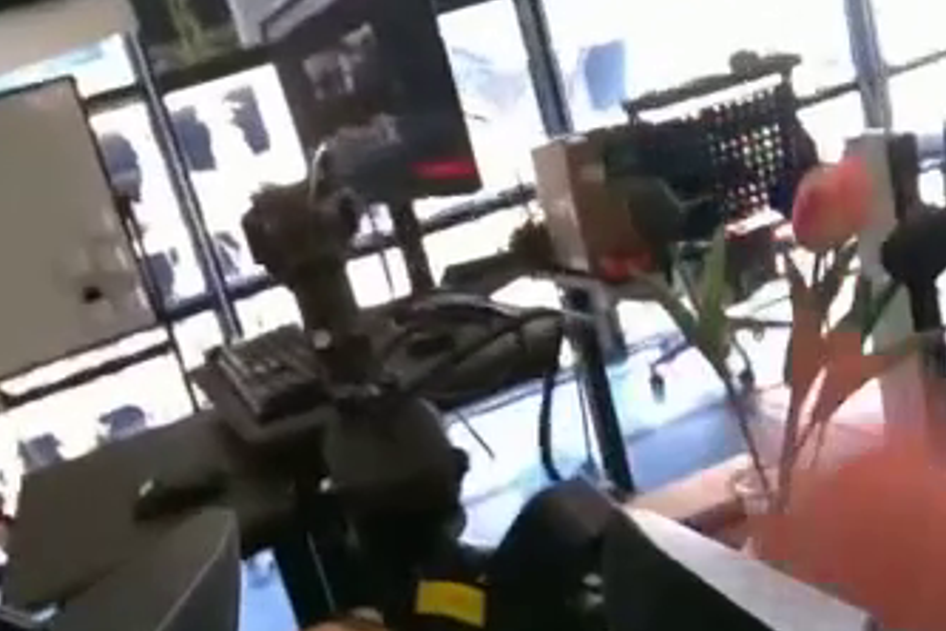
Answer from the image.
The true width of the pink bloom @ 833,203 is 4 centimeters.
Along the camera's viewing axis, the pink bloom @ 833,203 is 53 centimeters out.
